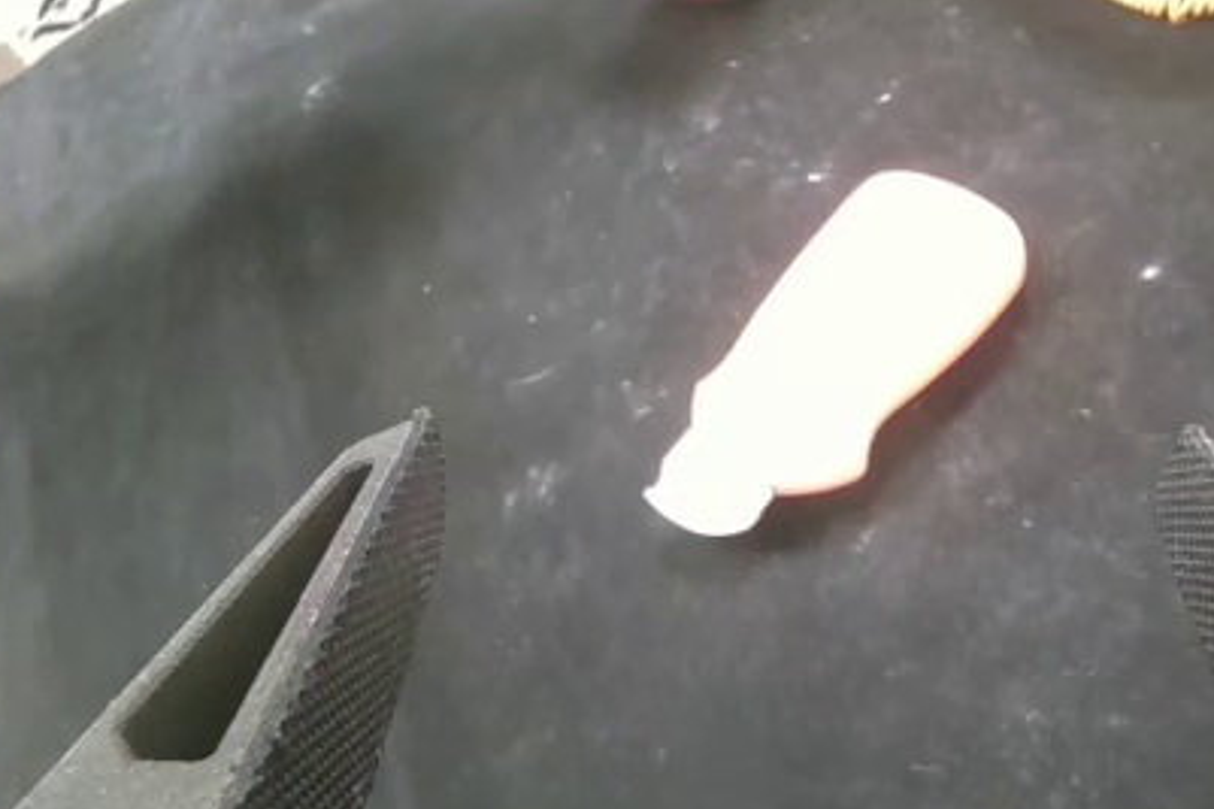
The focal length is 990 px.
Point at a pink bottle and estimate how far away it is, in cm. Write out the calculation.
Position in the image: (873, 328)
Endpoints: (687, 528), (977, 194)
Apparent size = √((977 - 687)² + (528 - 194)²) = 442 px
Physical size ≈ 11.9 cm
Depth = focal length · physical size / apparent size = 990 · 11.9 / 442 = 26.7 cm
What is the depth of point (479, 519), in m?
0.304
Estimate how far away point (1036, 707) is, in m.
0.217
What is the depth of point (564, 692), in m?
0.262
